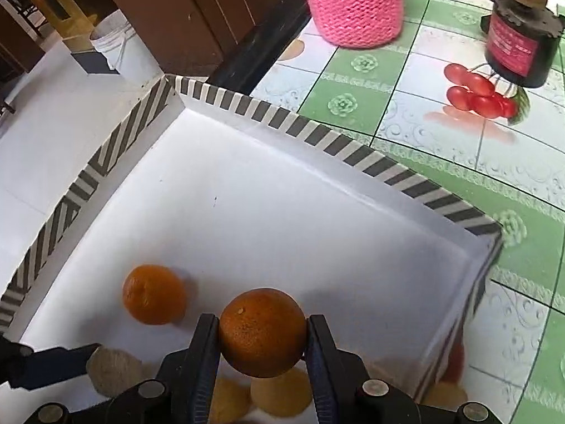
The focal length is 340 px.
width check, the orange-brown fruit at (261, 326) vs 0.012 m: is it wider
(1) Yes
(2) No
1
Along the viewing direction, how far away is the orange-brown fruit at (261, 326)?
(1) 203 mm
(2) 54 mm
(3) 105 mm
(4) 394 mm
3
